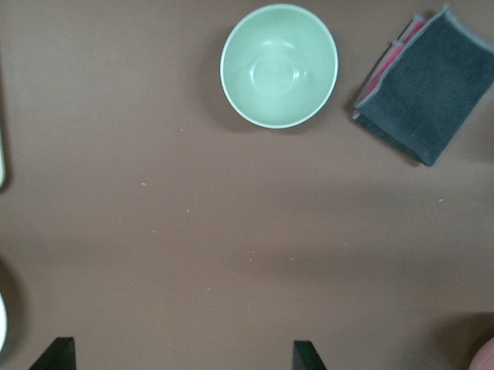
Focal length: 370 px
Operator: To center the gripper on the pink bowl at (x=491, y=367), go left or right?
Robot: Right.
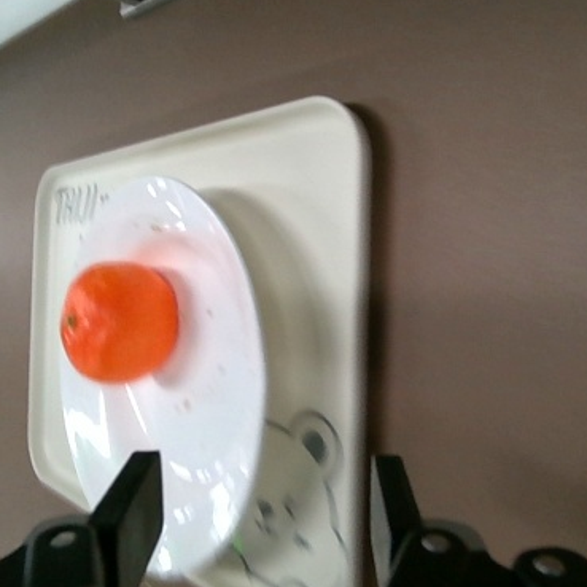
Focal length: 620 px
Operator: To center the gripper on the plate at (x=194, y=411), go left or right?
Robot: Left.
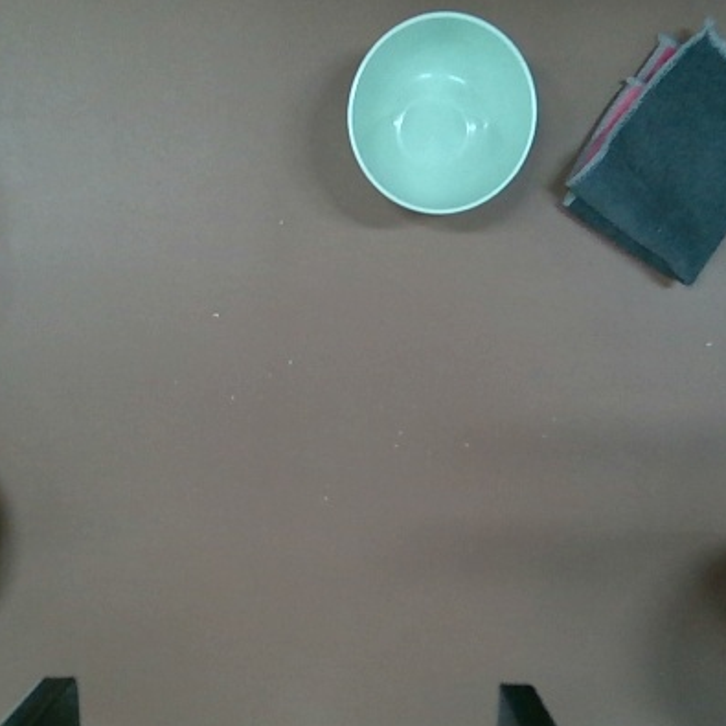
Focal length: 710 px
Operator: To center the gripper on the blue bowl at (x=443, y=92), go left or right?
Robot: Right.
